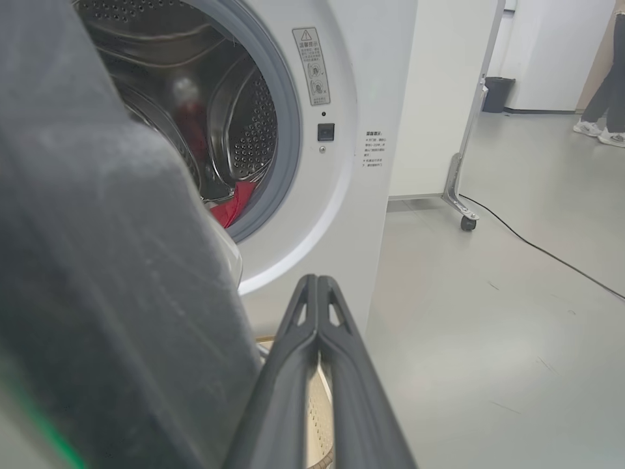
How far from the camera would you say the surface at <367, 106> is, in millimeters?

352 mm

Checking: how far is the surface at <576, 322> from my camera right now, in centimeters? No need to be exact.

87 cm

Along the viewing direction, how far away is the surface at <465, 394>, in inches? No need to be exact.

26 in

